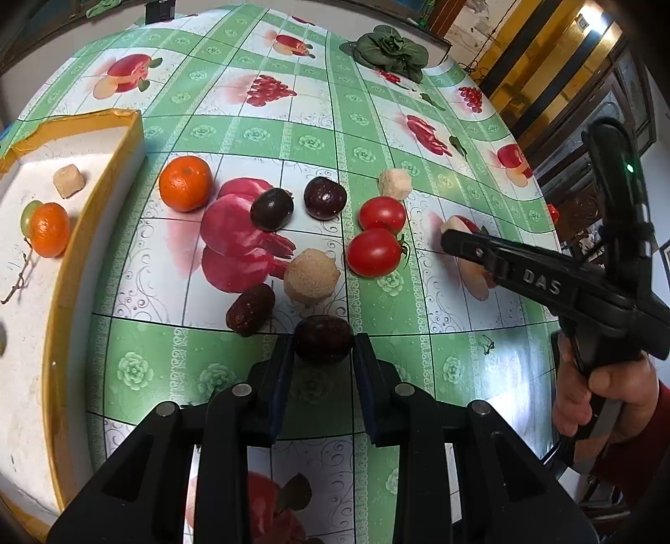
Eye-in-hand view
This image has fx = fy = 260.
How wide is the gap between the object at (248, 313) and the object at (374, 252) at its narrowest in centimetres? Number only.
5
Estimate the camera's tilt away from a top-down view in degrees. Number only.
31
